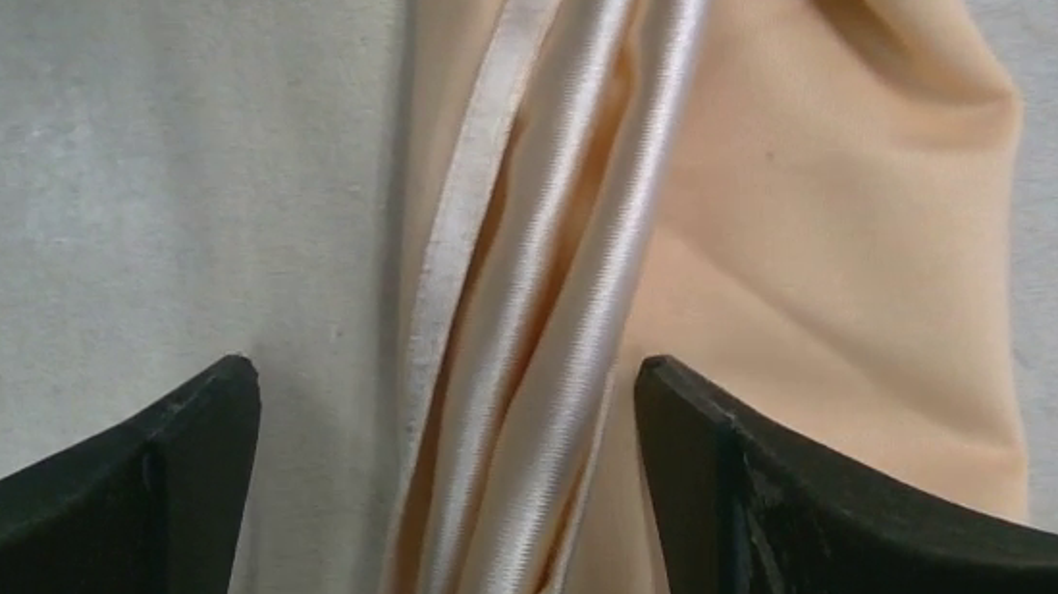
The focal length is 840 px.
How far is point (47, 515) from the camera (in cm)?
7.8
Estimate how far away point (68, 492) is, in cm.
8.5
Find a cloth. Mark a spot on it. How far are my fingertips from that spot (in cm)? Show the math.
Where the fingertips would meet: pixel (448, 371), depth ~ 15.0 cm
Cloth: pixel (710, 157), depth ~ 15.5 cm
Forward = object depth - fingertip depth = 15.5 - 15.0 = 0.5 cm
Right of the fingertips ~ 4.8 cm
Down from the fingertips ~ -3.9 cm
Distance = sqrt(forward**2 + right**2 + down**2) = sqrt(0.5**2 + 4.8**2 + (-3.9)**2) = 6.2 cm
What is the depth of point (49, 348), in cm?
15.3
